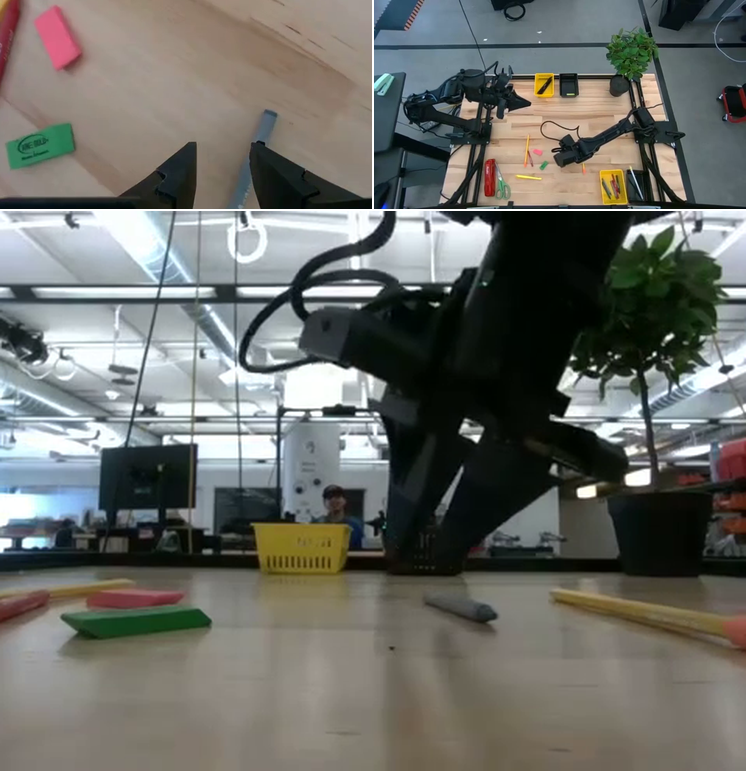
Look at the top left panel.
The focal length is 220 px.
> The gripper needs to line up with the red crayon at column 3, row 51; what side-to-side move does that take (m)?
Left: 0.167 metres
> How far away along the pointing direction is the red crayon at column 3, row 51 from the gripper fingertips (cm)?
Around 7.9 centimetres
